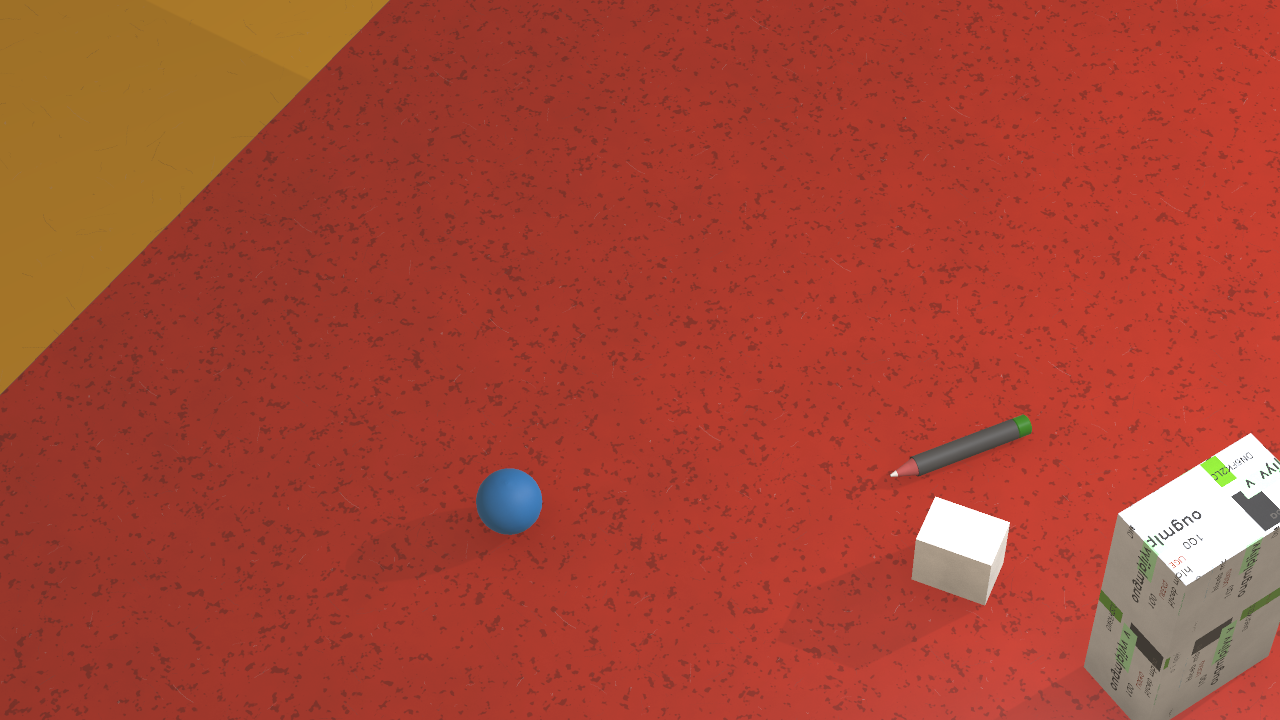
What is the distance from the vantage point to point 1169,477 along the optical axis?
166.5 centimetres

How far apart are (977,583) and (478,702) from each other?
321mm

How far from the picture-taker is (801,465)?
66.07 inches

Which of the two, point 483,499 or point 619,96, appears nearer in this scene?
point 483,499

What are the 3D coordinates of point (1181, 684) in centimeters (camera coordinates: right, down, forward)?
(32.5, 19.5, 152.3)

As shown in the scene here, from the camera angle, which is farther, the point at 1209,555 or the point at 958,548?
the point at 958,548

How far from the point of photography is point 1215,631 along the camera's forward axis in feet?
4.899

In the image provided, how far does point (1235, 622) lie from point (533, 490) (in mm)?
445

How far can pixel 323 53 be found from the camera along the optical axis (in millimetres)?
2868

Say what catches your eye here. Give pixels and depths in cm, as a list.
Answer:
- box [1191, 585]: 141.8 cm
- block [960, 550]: 157.9 cm

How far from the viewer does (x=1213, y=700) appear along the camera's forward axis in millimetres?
1564

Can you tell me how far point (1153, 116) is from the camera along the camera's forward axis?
1859 millimetres

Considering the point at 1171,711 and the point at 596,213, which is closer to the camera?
the point at 1171,711

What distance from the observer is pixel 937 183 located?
1.825 m

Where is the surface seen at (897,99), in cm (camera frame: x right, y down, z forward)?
(19.0, -19.2, 187.5)

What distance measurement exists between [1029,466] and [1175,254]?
0.705ft

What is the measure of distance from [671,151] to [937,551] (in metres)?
0.412

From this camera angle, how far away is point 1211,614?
1469 mm
